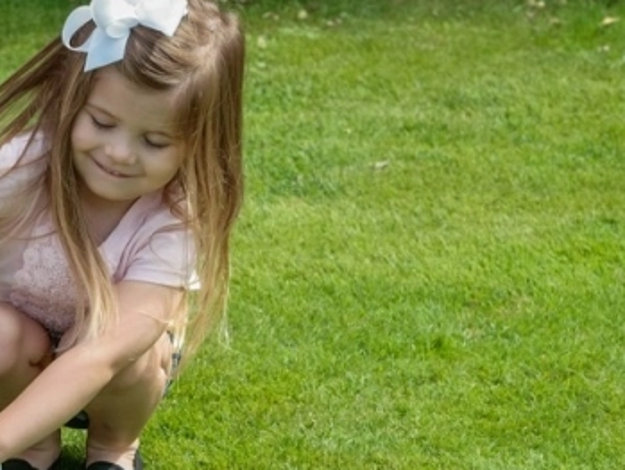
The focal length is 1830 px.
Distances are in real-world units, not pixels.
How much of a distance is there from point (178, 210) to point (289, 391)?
766 millimetres

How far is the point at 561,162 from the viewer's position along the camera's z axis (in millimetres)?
4677

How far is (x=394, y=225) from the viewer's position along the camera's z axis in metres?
4.24

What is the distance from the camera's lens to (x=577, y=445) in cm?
318

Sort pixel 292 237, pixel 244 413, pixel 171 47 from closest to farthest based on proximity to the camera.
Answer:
pixel 171 47 → pixel 244 413 → pixel 292 237

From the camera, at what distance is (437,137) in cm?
484

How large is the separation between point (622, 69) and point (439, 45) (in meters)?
0.56

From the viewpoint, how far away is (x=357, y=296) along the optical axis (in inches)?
151

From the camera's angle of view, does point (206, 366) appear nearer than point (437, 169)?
Yes

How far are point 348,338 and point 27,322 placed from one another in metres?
0.97

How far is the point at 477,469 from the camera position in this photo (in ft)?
10.1

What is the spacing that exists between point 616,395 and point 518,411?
0.66 ft

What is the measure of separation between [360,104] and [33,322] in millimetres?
2364

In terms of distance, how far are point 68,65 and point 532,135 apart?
2472 millimetres

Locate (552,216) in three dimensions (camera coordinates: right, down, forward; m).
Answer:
(0.56, -0.04, 4.32)

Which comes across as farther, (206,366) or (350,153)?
(350,153)

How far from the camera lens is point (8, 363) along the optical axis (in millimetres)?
2776

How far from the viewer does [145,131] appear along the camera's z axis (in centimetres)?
254

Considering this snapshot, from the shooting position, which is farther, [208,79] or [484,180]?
[484,180]

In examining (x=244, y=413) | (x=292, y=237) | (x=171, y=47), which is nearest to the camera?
(x=171, y=47)

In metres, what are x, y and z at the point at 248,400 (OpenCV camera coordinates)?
(-0.12, 0.30, 3.34)

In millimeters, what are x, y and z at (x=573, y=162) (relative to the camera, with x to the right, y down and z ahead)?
(661, -183, 4683)

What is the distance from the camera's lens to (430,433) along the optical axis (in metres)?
3.22
